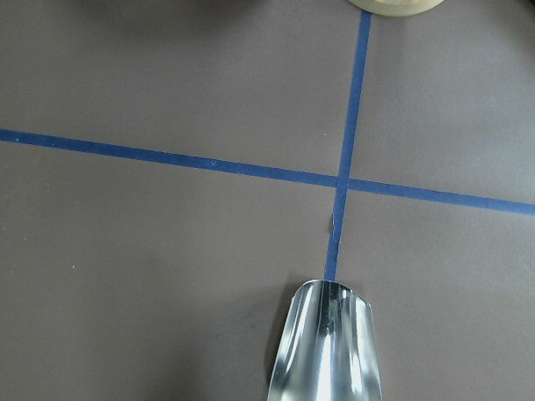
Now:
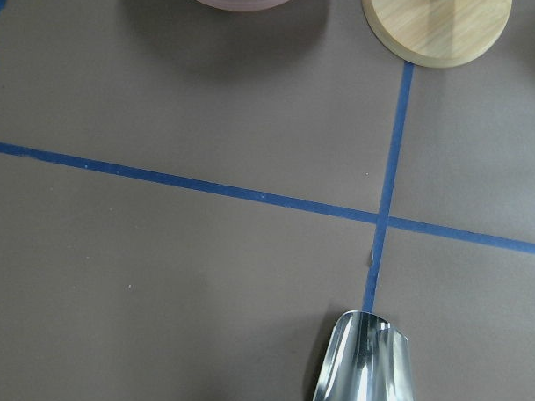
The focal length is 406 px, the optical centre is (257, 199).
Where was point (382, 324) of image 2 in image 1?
[344, 291]
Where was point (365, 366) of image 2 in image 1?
[328, 336]
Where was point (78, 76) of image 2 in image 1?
[1, 40]
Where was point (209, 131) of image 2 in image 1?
[151, 95]
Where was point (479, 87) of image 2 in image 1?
[441, 35]
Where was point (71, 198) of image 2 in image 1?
[3, 175]
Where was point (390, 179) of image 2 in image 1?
[349, 139]
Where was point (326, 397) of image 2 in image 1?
[287, 371]
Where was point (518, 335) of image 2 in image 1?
[487, 296]
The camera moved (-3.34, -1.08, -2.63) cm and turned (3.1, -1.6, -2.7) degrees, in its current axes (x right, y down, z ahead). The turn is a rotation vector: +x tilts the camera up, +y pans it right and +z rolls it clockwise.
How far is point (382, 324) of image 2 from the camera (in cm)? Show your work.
Same point in image 1: (344, 291)
Lens distortion: small
Corrected for the turn = (344, 291) rotated by (-3.1, 1.6, 2.7) degrees = (352, 319)
Shift in x = 352 - 382 = -30 px
Pixels from centre = 352 - 257 = 95 px
Depth = (focal length * move right - pixels from centre * move ahead) / shift = (406 * (-3.34) - 95 * (-2.63)) / (-30) = (-1356.04 - (-249.85)) / (-30) = -1106.19 / (-30) = 36.9 cm
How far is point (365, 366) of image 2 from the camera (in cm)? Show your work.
Same point in image 1: (328, 336)
Lens distortion: small
Corrected for the turn = (328, 336) rotated by (-3.1, 1.6, 2.7) degrees = (334, 365)
Shift in x = 334 - 365 = -31 px
Pixels from centre = 334 - 257 = 77 px
Depth = (focal length * move right - pixels from centre * move ahead) / shift = (406 * (-3.34) - 77 * (-2.63)) / (-31) = (-1356.04 - (-202.51)) / (-31) = -1153.53 / (-31) = 37.2 cm
